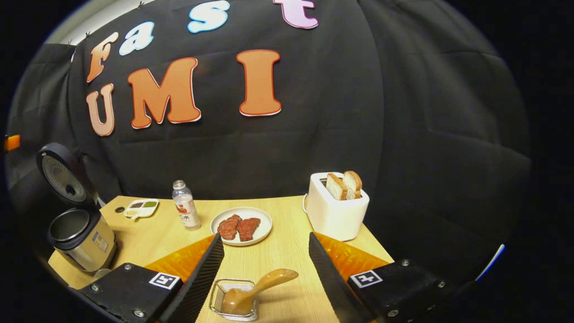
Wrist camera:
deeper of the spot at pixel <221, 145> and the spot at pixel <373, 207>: The spot at pixel <373, 207>
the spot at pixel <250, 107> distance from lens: 66.1 cm
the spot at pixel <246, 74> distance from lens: 60.9 cm
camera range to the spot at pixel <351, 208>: 41.4 cm
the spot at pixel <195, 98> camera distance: 60.8 cm
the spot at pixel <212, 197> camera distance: 77.5 cm
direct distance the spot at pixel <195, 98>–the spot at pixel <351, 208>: 70.2 cm
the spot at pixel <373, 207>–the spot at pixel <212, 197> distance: 80.4 cm
